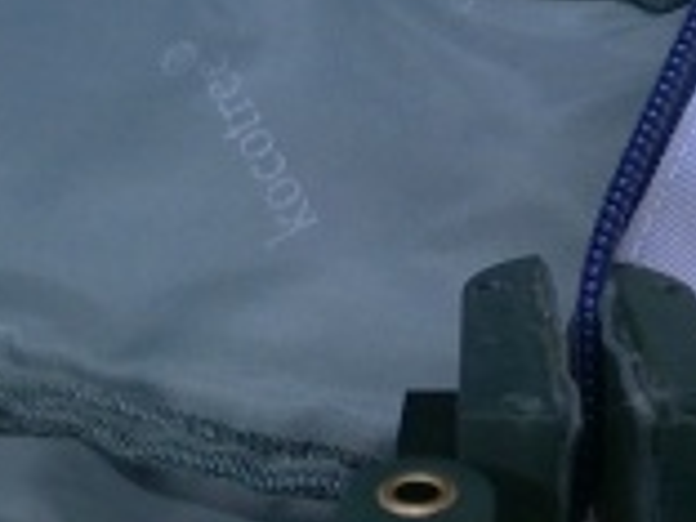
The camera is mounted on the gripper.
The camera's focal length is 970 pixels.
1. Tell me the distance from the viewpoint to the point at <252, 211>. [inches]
7 in
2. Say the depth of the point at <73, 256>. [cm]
17 cm
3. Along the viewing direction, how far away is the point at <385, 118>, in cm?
17 cm
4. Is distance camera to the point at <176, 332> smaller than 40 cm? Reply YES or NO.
YES
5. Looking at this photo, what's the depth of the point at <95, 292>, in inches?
7 in
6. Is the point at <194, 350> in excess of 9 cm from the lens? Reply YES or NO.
YES
